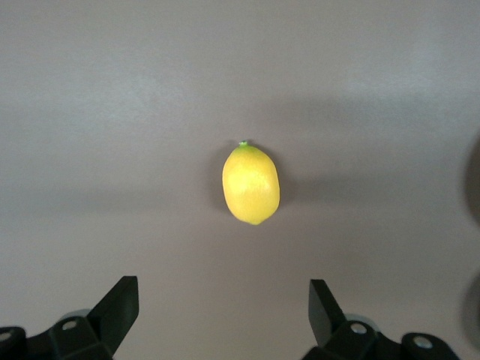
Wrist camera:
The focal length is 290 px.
Q1. In the approach direction, what's the distance between the fingertips and the lemon seen at <249, 176>?
a: 6cm
b: 14cm
c: 9cm
d: 4cm
A1. b

Q2. Sideways and up-down adjustment to point the claw at the lemon seen at <249, 176>?
a: right: 2cm; down: 6cm
b: right: 2cm; up: 6cm
A2. b

